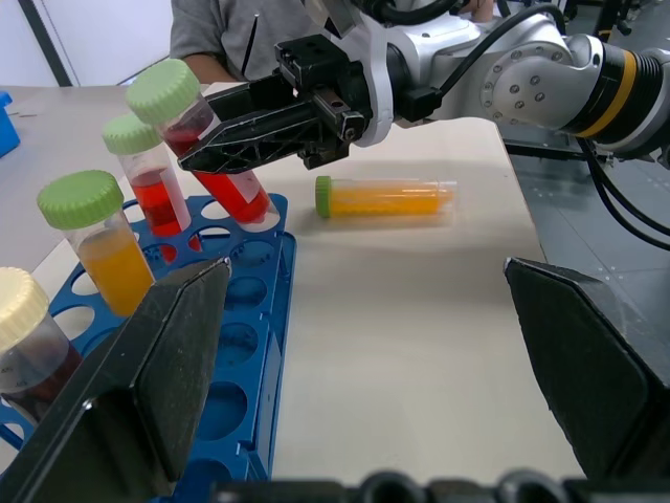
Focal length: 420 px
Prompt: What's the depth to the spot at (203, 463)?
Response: 164 millimetres.

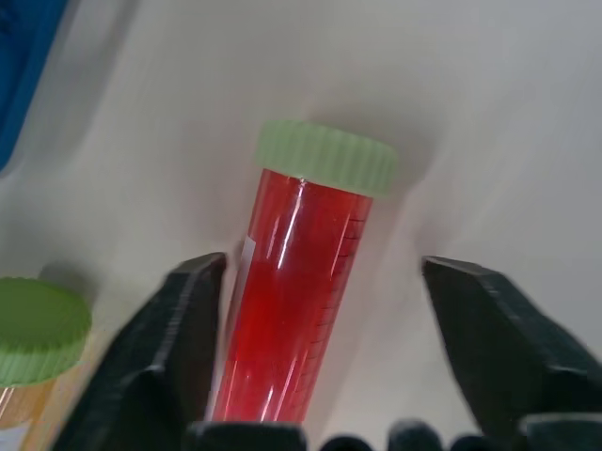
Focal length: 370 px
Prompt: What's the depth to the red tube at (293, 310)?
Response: 96 millimetres.

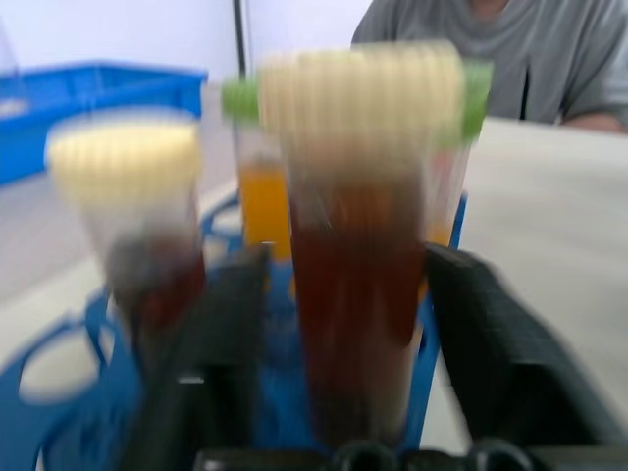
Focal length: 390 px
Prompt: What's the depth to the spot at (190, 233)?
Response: 107 millimetres.

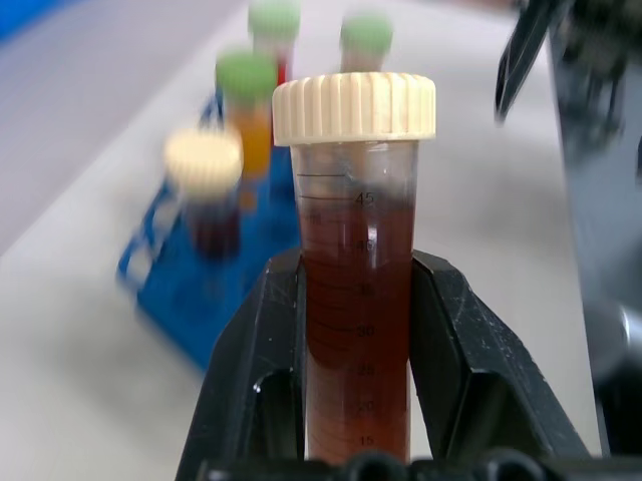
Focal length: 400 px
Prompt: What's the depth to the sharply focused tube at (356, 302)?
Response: 81 millimetres.

